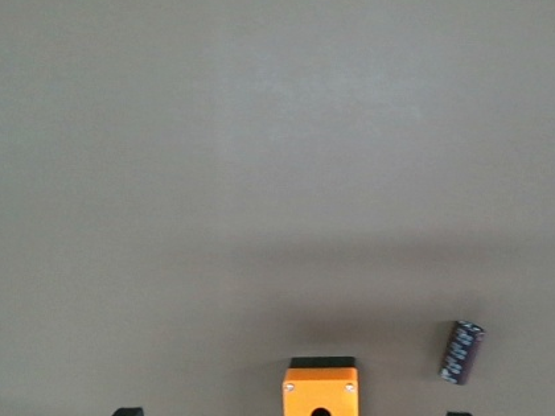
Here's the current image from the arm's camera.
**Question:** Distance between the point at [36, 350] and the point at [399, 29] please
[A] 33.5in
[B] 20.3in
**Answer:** B

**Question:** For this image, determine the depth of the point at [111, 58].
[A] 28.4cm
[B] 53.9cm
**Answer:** B

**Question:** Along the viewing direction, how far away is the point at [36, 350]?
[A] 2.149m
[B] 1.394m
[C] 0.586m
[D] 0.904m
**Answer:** C

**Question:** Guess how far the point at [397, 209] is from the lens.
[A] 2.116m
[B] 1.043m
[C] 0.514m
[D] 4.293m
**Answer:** C

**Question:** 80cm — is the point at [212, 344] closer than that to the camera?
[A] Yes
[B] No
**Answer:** A

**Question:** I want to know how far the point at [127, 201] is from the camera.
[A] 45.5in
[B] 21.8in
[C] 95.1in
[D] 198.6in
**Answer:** B

